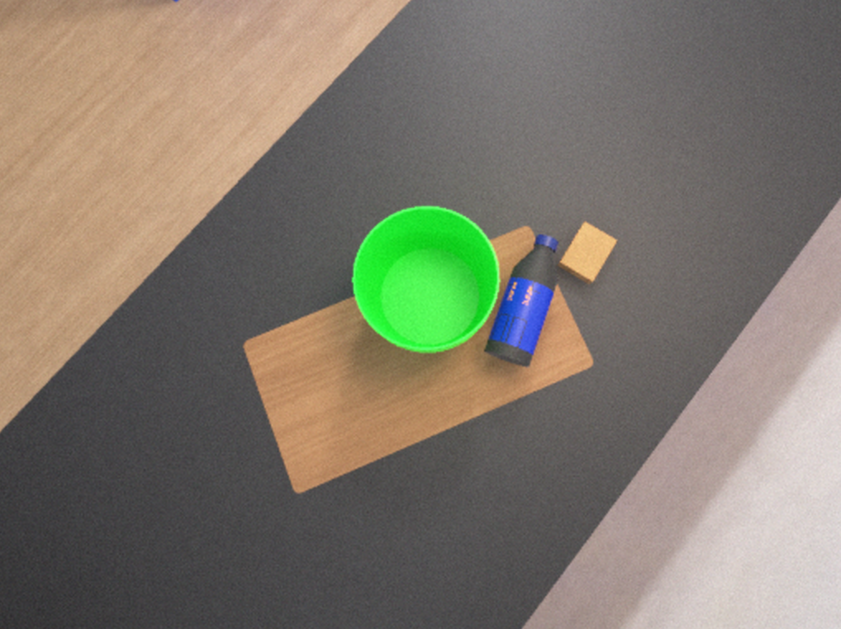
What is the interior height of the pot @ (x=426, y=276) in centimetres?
about 12.4 cm
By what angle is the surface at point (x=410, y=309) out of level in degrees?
about 0 deg
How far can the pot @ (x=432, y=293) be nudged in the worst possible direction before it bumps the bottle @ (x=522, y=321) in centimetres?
about 1.6 cm
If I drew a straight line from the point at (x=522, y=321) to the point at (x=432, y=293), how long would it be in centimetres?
about 13.3 cm
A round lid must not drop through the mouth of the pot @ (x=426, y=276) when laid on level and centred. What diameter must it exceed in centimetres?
about 16.1 cm
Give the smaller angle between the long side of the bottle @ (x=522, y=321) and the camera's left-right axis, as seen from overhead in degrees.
about 69 deg
